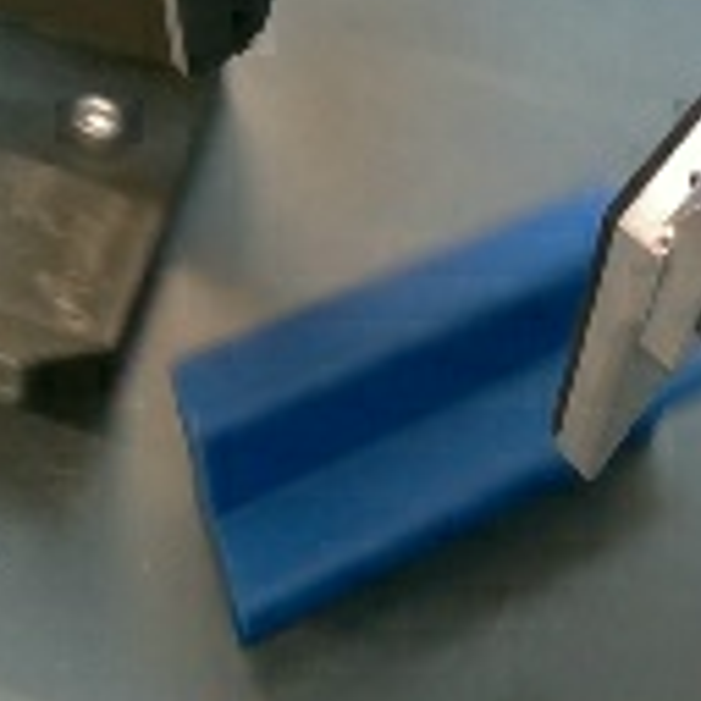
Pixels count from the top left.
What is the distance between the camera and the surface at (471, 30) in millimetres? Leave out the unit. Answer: 254
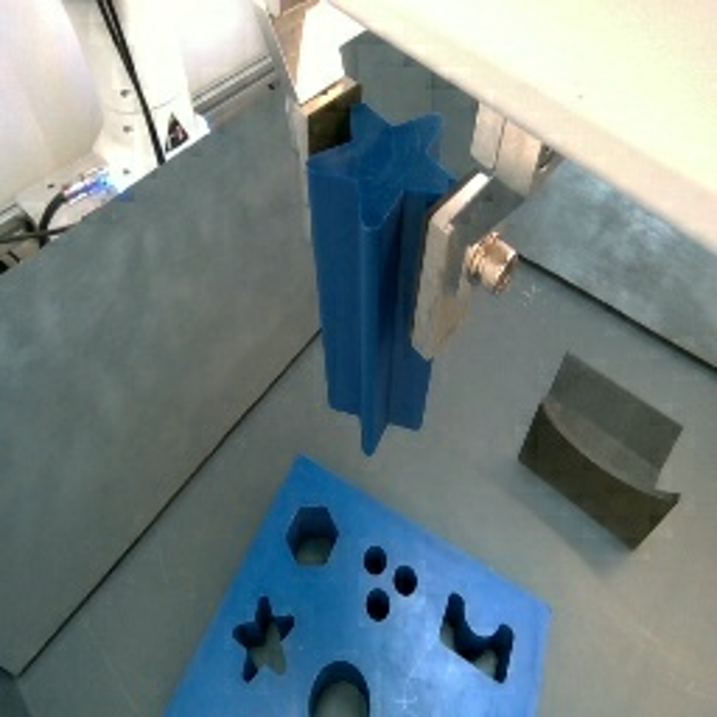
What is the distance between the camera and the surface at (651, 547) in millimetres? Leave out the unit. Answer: 408
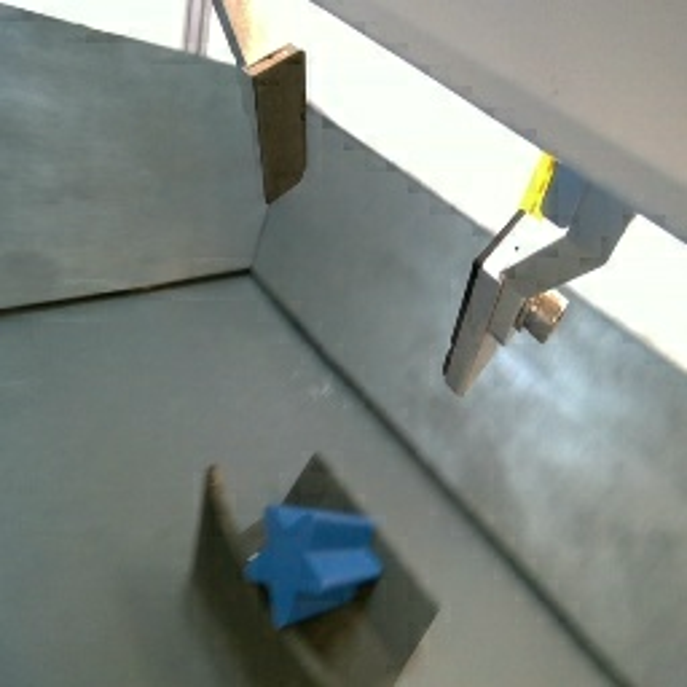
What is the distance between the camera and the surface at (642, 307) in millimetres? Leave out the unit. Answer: 417
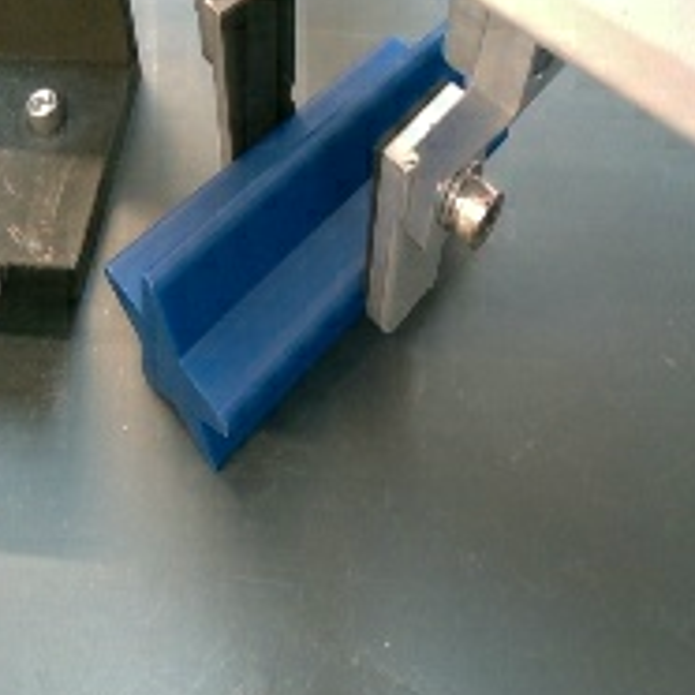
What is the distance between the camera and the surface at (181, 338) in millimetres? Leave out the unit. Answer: 118
